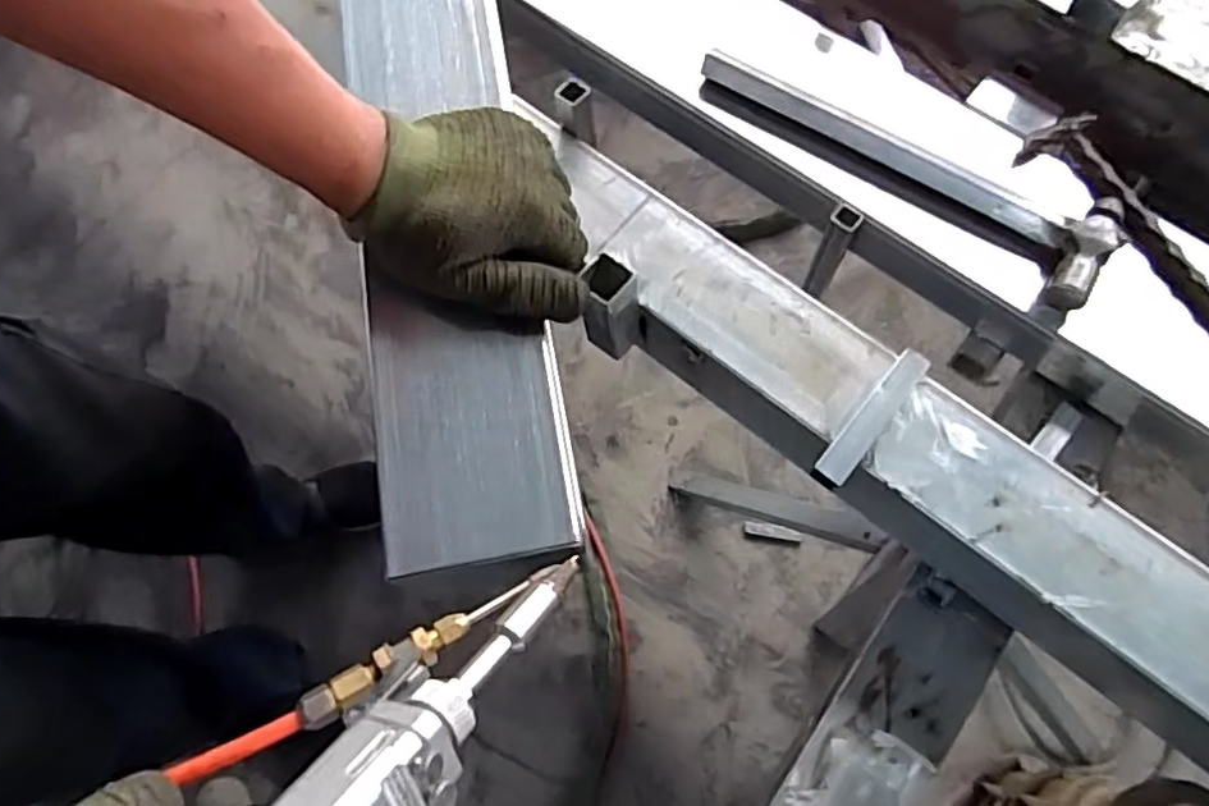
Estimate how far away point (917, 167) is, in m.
0.593
